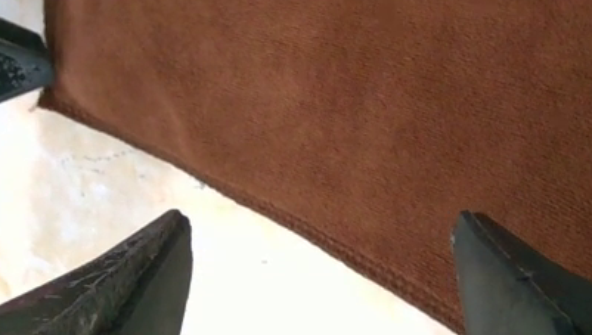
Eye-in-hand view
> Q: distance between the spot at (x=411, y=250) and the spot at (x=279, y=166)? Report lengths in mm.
It comes to 60 millimeters.
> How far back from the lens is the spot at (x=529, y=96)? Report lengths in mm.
188 millimeters or so.
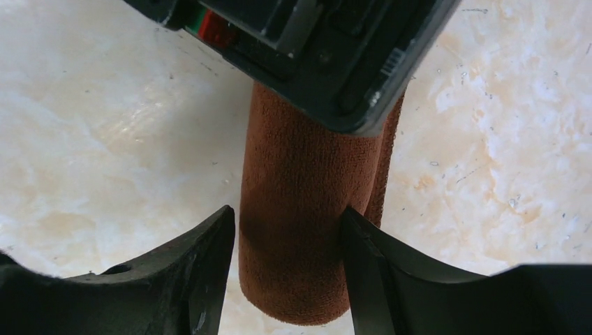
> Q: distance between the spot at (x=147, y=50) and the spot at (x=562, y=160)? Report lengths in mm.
It comes to 298 millimeters.
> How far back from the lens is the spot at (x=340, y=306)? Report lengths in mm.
146 millimeters or so.
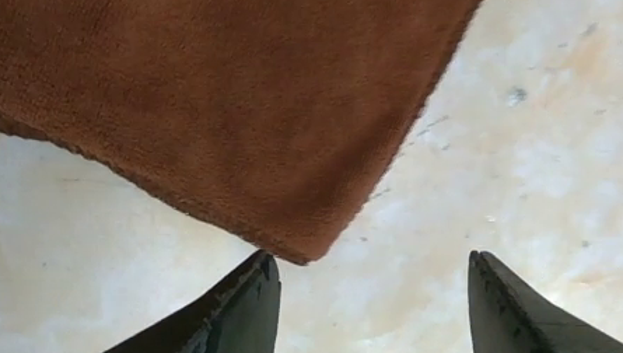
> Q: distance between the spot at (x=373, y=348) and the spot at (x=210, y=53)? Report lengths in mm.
It comes to 139 millimeters.
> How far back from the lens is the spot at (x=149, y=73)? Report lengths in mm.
188 millimeters or so.
